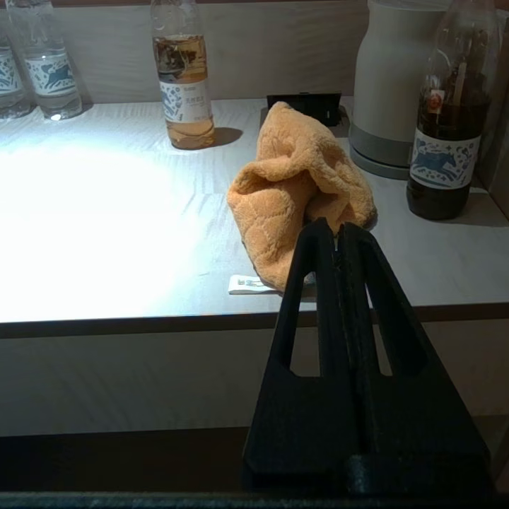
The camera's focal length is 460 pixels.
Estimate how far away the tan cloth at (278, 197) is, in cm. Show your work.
Real size ≈ 13.0 cm
Opposite edges: (239, 229), (340, 148)
Size in pixels = √((340 - 239)² + (229 - 148)²) = 129 px
Depth = focal length · real size / size in pixels = 460 · 13.0 / 129 = 46.4 cm
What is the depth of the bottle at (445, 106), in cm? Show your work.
Real size ≈ 6.0 cm
Opposite edges: (419, 102), (486, 114)
Size in pixels = √((486 - 419)² + (114 - 102)²) = 68 px
Depth = focal length · real size / size in pixels = 460 · 6.0 / 68 = 40.6 cm
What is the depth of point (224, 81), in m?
0.773
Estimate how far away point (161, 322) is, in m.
0.380
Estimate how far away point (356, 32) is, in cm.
72.4
